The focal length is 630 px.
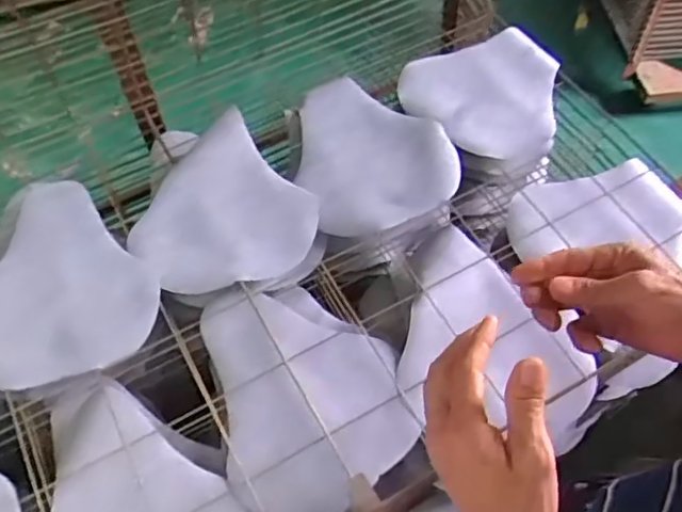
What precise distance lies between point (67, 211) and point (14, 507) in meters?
0.375

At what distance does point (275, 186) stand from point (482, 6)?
594 mm

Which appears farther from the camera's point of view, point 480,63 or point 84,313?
point 480,63

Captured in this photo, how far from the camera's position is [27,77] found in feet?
2.743

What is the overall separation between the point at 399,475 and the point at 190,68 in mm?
671

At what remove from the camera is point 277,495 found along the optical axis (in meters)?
0.681

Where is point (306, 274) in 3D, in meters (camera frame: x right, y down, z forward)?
(-0.047, 0.025, 0.845)

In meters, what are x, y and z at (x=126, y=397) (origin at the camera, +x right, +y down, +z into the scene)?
(-0.263, 0.173, 0.769)

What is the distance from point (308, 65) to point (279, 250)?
424mm

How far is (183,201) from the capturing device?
2.838 feet

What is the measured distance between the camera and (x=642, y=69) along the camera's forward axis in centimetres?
216.4

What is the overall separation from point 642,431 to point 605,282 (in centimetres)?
113.3

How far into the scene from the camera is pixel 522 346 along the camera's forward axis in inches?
30.78

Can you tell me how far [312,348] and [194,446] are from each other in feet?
0.595

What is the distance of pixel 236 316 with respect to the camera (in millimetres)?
792

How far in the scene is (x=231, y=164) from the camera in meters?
0.897

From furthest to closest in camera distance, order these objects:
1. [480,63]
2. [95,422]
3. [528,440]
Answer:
[480,63] > [95,422] > [528,440]

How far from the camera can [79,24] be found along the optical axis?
812 millimetres

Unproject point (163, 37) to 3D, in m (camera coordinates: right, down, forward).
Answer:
(-0.250, -0.306, 0.883)

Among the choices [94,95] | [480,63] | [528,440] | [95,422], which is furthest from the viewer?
[480,63]

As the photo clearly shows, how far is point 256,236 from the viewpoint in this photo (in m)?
0.856

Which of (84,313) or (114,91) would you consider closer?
(84,313)

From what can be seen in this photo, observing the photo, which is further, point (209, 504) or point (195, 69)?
point (195, 69)
